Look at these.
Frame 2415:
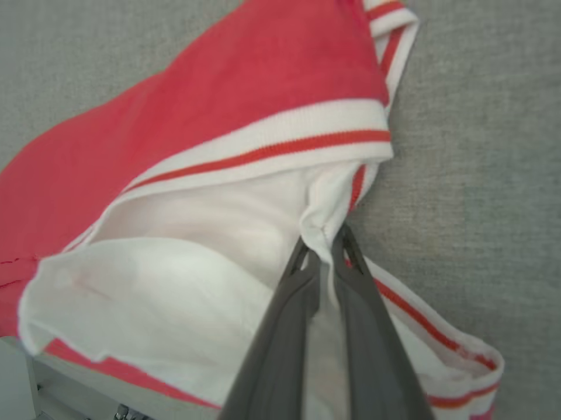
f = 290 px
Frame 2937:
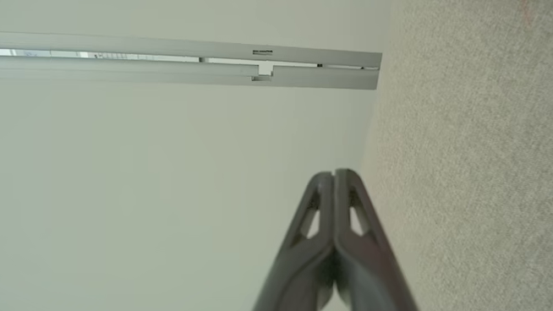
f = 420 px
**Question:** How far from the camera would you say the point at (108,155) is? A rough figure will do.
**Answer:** 0.77 m.

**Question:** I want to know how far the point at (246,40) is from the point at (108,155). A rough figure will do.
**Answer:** 0.32 m.

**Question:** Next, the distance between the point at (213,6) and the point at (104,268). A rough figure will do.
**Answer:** 0.57 m.

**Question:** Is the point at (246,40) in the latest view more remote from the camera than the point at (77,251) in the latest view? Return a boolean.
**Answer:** False

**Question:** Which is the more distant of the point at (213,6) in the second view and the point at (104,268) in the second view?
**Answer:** The point at (104,268) in the second view.

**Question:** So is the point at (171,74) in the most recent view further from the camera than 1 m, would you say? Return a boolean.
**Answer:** False

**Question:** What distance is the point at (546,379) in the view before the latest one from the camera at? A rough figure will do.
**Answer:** 0.08 m.

